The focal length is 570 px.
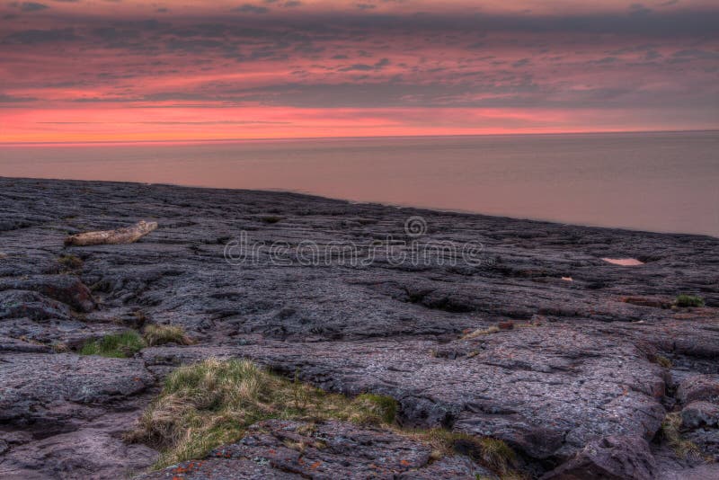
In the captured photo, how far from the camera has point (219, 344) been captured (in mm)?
12000

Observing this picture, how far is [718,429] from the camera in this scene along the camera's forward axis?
7793 millimetres

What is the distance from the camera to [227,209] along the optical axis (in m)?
39.9

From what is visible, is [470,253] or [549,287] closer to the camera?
[549,287]

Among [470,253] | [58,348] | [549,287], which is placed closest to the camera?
[58,348]

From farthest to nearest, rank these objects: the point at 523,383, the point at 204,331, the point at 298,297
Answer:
the point at 298,297 > the point at 204,331 > the point at 523,383

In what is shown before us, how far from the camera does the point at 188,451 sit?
20.8ft

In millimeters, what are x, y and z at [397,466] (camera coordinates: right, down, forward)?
(419, 2489, 6238)

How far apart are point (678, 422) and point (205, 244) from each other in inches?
786

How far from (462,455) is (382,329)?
6.44 metres

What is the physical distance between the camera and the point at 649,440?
25.0 feet

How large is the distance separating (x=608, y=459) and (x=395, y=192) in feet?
222

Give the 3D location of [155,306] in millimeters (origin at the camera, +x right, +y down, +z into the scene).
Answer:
(-5449, 1760, 15156)

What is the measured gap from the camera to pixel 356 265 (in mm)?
21172

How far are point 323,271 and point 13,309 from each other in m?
9.71

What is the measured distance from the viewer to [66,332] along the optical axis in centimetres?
1183

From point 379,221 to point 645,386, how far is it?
29.0 m

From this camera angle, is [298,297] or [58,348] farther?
[298,297]

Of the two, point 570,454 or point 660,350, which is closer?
point 570,454

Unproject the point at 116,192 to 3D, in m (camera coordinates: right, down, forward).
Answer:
(-19.69, -3.82, 46.06)

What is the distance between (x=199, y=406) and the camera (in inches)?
312

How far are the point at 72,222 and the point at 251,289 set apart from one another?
605 inches

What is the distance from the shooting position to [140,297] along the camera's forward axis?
15797 millimetres
